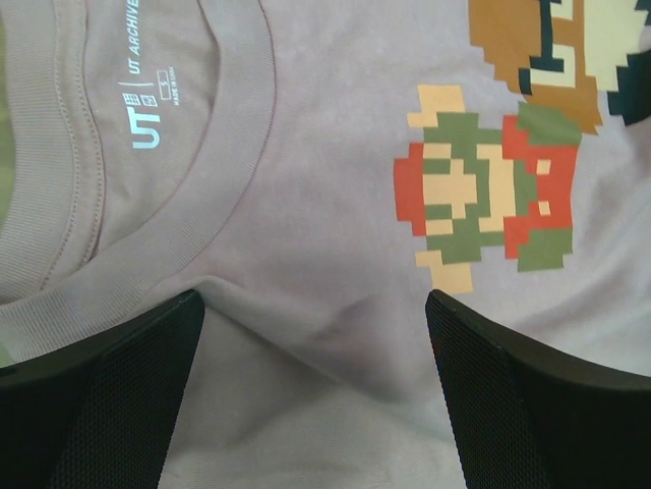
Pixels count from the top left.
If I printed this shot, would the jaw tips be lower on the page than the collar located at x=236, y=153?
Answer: Yes
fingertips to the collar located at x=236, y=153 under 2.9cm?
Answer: No
